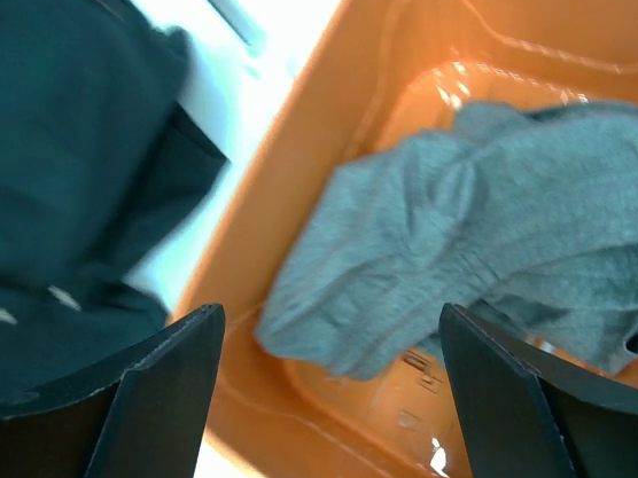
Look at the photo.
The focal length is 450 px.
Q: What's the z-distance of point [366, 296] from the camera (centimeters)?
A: approx. 35.5 centimeters
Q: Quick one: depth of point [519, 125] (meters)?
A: approx. 0.336 meters
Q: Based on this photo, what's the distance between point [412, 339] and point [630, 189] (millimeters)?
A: approx. 193 millimeters
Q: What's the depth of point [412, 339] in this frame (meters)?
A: approx. 0.357 meters
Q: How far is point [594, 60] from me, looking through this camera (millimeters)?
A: approx. 346 millimeters
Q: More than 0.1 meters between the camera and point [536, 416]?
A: no
